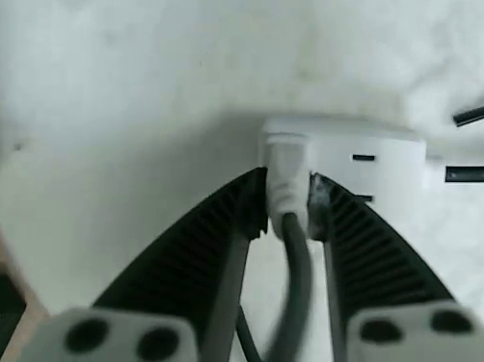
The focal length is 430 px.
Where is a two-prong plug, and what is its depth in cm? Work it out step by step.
Location: (282, 163)
Edge pixels: (266, 186), (308, 185)
Apparent span = sqrt((308 - 266)^2 + (186 - 185)^2) = 42 px
Physical span ≈ 1.3 cm
Depth = focal length * physical span / apparent span = 430 * 1.3 / 42 = 13.3 cm
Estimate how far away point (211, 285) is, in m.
0.089
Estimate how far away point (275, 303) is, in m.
0.158
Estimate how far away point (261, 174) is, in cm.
13.4
